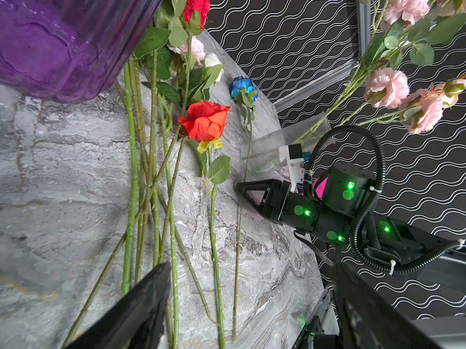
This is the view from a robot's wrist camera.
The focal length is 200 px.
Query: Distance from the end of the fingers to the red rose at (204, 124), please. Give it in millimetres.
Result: 210 mm.
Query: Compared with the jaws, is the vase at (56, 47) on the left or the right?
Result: Left.
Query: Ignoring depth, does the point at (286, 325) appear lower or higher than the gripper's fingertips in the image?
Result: Lower.
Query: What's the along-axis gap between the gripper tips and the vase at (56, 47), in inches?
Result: 3.9 in.
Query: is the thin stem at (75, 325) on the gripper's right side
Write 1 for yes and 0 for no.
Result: 0
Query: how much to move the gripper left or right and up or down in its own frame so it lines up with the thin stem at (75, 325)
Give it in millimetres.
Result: 130 mm left, 78 mm down.
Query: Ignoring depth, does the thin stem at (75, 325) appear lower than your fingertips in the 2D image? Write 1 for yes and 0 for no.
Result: 1.
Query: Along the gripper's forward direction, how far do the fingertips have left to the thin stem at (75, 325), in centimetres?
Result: 1.9 cm.
